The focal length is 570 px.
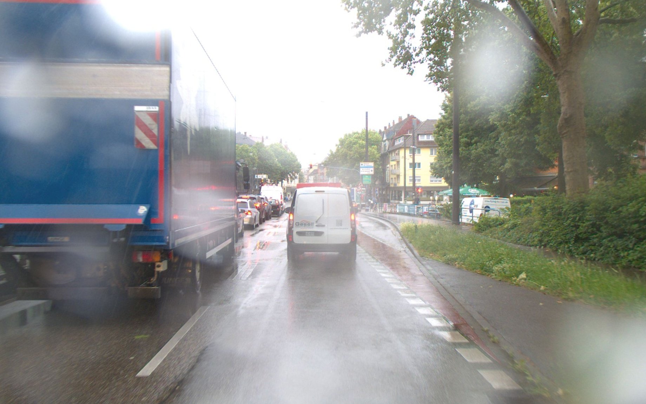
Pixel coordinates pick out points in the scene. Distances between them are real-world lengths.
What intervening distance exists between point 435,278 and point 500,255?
1879mm

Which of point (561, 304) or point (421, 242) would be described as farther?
point (421, 242)

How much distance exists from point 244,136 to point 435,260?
8454mm

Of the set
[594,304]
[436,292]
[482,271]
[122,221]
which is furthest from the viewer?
[482,271]

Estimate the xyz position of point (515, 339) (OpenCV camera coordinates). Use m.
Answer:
(2.17, 1.48, 6.38)

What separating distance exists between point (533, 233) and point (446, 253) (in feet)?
14.9

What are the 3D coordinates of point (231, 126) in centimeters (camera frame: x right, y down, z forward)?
(-109, -86, 680)

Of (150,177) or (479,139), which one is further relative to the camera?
(479,139)

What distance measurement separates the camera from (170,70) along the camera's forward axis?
652 cm

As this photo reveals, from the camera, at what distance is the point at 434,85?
2312cm

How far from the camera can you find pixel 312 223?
13.5 meters

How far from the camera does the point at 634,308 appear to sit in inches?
281

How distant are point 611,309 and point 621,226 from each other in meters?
5.93

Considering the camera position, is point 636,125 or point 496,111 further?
point 496,111

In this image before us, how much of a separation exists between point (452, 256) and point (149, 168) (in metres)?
8.69

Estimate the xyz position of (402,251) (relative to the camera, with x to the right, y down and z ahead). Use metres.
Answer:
(2.40, 1.40, 16.96)

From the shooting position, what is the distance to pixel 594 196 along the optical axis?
12.9m

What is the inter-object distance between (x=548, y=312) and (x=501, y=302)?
87 cm

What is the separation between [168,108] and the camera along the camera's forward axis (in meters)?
6.59

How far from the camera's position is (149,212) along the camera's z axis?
6.60 metres

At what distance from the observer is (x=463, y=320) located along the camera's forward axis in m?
7.25

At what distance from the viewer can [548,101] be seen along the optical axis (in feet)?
67.4

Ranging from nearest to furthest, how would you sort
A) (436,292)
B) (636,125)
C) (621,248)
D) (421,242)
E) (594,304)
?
(594,304) → (436,292) → (621,248) → (421,242) → (636,125)
